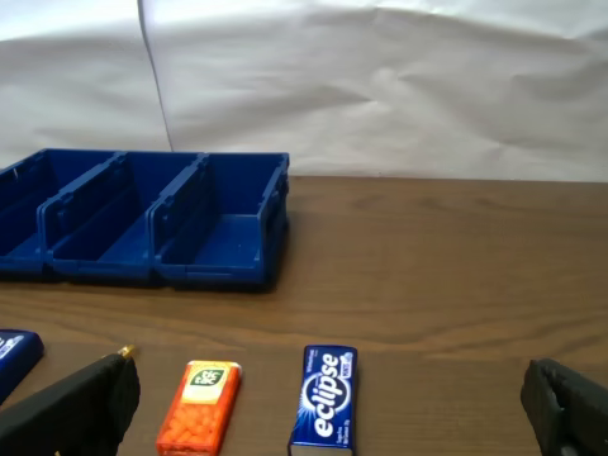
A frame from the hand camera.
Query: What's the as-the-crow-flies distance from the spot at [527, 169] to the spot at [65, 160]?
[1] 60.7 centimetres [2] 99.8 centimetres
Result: 1
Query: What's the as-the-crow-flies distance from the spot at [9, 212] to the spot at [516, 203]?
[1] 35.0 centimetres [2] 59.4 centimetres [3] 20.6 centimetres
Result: 2
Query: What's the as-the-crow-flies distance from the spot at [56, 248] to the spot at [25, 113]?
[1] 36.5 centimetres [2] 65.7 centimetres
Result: 1
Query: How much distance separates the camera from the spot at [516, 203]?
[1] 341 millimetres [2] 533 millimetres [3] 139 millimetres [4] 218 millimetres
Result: 2
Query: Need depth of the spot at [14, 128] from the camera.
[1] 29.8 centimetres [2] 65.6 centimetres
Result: 2
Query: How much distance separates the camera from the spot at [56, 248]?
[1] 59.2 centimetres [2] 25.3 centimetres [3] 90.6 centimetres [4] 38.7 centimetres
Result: 4
